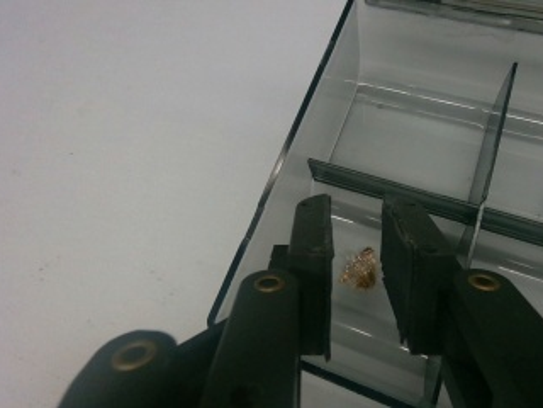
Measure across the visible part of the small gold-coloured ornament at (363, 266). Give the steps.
True size: about 1.5 cm
Edge pixels: (354, 286), (372, 250)
Size in pixels = sqrt((372 - 354)^2 + (286 - 250)^2) = 40 px
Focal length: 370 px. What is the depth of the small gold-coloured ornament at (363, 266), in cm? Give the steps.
Depth = focal length * true size / size in pixels = 370 * 1.5 / 40 = 13.9 cm
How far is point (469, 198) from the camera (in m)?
0.142
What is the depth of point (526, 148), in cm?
14.7
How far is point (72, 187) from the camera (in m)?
0.173
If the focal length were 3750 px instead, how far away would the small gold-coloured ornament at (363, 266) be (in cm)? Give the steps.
Depth = focal length * true size / size in pixels = 3750 * 1.5 / 40 = 140.6 cm
